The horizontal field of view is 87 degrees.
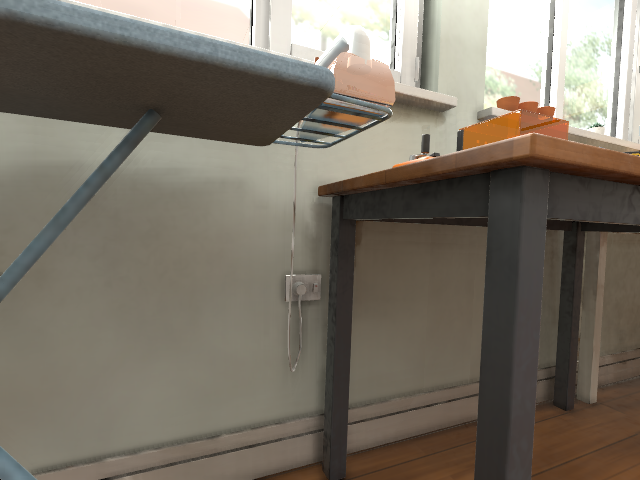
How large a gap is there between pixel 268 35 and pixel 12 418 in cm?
109.1

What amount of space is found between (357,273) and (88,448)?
767 millimetres

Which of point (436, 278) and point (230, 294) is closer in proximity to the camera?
point (230, 294)

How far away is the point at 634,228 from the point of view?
3.670ft

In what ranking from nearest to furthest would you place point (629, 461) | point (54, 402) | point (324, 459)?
point (54, 402) < point (324, 459) < point (629, 461)

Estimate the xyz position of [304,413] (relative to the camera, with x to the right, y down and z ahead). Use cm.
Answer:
(-4.4, 49.2, 95.3)

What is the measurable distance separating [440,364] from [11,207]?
4.060 ft

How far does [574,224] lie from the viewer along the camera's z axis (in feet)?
4.158

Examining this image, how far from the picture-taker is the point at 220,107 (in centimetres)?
52.7

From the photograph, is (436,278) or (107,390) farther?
(436,278)

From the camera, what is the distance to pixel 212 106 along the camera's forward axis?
524mm

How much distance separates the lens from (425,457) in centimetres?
99.3

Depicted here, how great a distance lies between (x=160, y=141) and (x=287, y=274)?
44.7cm

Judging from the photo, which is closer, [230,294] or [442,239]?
[230,294]

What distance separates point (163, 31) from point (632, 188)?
2.257 ft

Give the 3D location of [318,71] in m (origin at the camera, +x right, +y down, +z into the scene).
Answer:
(-0.002, -0.217, 0.432)

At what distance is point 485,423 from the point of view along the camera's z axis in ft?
1.474

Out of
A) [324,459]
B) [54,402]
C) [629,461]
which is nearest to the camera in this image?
[54,402]

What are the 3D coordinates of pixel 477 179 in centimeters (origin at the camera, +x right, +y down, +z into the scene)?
(22.6, -8.7, 48.1)

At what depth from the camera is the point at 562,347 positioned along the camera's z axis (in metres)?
1.298

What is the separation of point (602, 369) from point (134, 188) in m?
1.981

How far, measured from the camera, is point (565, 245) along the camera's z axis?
129.5cm

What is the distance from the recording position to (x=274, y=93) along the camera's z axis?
0.463 m
